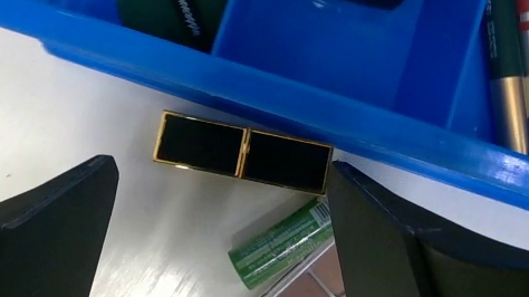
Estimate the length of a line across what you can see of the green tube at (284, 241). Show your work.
Real span ≈ 1.8 cm
Edges: (274, 225), (296, 261)
Span in pixels = √((296 - 274)² + (261 - 225)²) = 42 px
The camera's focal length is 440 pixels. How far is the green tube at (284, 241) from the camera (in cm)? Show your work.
Distance = focal length × real span / span in pixels = 440 × 1.8 / 42 = 18.9 cm
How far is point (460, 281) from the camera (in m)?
0.061
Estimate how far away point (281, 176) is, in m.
0.185
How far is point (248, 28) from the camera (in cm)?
20.7
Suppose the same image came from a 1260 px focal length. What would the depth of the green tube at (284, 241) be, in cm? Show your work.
Distance = focal length × real span / span in pixels = 1260 × 1.8 / 42 = 54.0 cm
